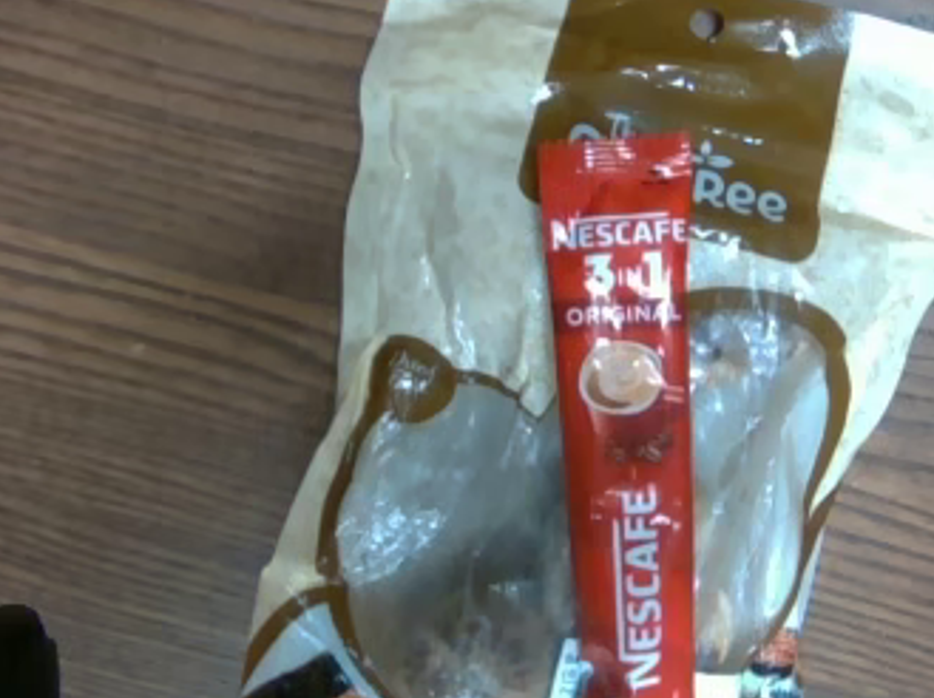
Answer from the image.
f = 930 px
In the camera on the hand, the snack pouch at pixel x=844, y=114 is how much up or down from the gripper center line, in centimetres? A rough figure will do. Nudge it 2 centimetres up.
Camera view: the snack pouch at pixel x=844, y=114 left or right of the gripper? It's right for the snack pouch at pixel x=844, y=114.
How far to go forward till I'm level with the snack pouch at pixel x=844, y=114, in centimetres? A rough figure will do. 15 centimetres ahead.
